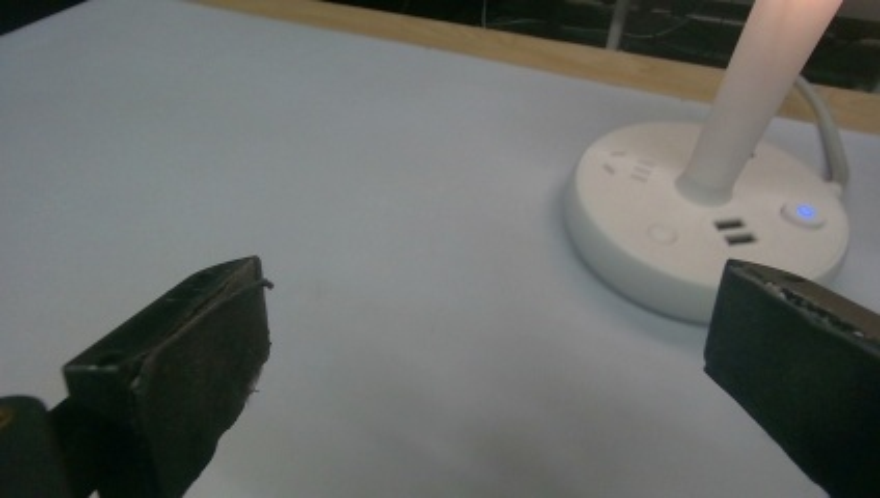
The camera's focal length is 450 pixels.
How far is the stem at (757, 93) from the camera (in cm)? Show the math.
Real size ~ 2.2 cm
Endpoints: (725, 74), (779, 106)
Apparent size = sqrt((779 - 725)**2 + (106 - 74)**2) = 63 px
Depth = focal length * real size / apparent size = 450 * 2.2 / 63 = 15.7 cm
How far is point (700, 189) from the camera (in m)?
0.20
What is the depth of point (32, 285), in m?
0.23
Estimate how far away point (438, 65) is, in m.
0.36
